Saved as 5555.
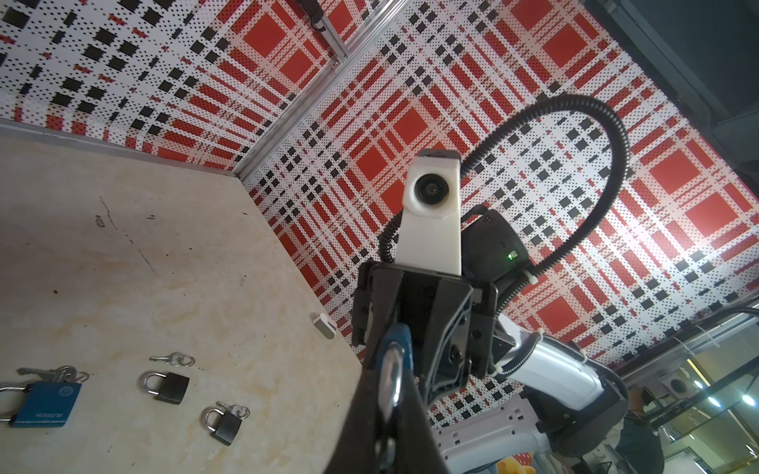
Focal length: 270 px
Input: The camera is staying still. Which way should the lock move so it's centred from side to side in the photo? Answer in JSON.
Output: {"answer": "right"}
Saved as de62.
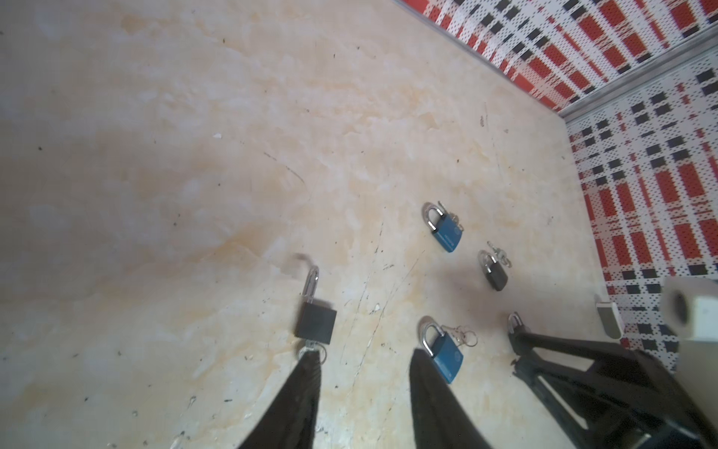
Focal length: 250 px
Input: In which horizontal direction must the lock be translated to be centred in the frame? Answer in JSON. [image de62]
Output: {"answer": "left"}
